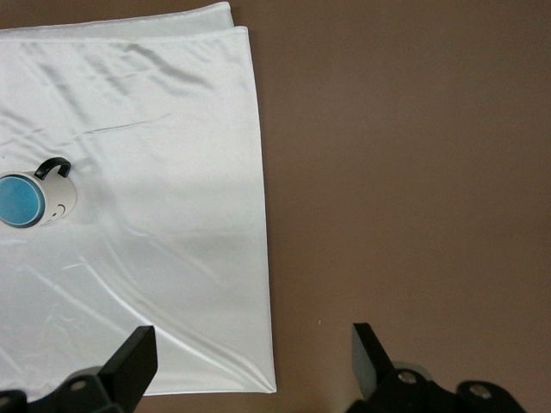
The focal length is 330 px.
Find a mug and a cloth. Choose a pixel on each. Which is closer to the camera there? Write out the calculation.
Mug: at (39, 197), depth ≈ 51.0 cm
Cloth: at (144, 101), depth ≈ 56.4 cm
Comparison: 51.0 < 56.4
Closer to the camera: mug
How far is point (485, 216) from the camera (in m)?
0.592
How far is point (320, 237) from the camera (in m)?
0.607
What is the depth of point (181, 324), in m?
0.644
